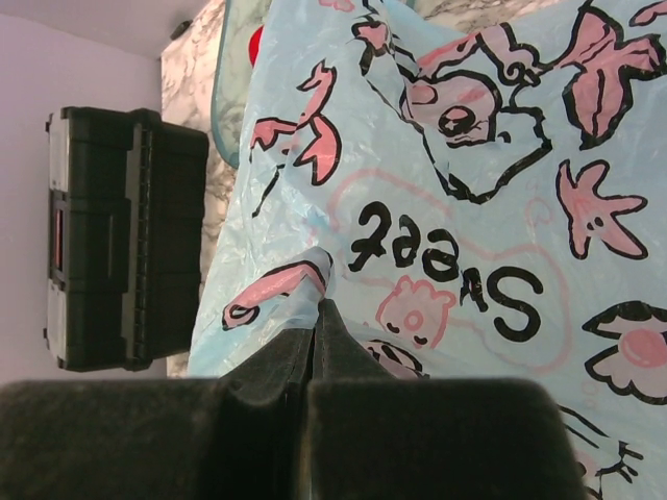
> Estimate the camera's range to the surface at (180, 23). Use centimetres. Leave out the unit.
77.6
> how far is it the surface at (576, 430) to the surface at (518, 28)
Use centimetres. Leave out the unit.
29.7
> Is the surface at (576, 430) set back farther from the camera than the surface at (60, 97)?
no
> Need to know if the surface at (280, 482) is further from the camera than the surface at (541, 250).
no
